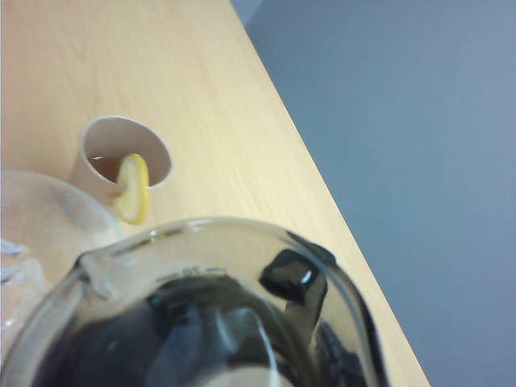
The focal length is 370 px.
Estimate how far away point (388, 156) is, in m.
1.754
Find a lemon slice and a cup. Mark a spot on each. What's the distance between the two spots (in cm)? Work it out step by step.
Lemon slice: pixel (131, 205), depth ≈ 26.6 cm
Cup: pixel (110, 137), depth ≈ 32.3 cm
Difference in the image plane ≈ 7.0 cm
Depth difference = 32.3 - 26.6 = 5.7 cm
Distance = √(difference in the image plane² + depth difference²) = √(7.0² + 5.7²) = 9.0 cm
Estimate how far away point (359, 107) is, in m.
1.859
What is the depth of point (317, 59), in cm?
203.9
